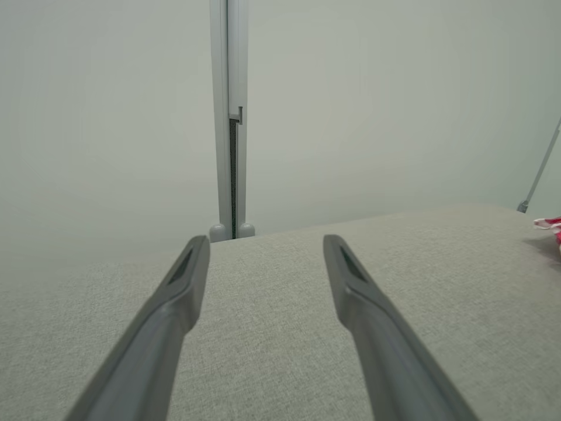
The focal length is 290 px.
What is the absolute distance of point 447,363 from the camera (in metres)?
0.204

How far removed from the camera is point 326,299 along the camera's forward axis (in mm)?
264

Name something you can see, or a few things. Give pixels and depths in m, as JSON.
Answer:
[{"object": "upright post", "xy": [229, 116], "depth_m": 0.602}, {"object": "pale wall", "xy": [74, 116], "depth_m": 0.497}]

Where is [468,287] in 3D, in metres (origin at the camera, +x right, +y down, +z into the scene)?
(0.192, 0.079, 0.290)

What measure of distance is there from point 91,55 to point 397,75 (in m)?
0.629

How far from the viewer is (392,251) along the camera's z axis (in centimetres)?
35.6

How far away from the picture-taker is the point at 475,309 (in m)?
0.261

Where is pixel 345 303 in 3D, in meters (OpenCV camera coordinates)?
(0.018, 0.027, 0.081)

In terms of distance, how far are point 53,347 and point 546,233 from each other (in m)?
0.634

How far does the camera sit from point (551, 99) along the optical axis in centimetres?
87.6

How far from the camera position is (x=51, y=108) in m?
0.479

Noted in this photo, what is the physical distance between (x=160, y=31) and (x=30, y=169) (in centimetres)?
34.3

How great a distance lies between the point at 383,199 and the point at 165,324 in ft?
2.714

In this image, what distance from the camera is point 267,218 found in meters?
0.720

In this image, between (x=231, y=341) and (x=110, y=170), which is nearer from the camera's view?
(x=231, y=341)

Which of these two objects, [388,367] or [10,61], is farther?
[10,61]

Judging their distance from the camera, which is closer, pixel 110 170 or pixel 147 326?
pixel 147 326

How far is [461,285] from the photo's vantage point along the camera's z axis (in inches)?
11.49
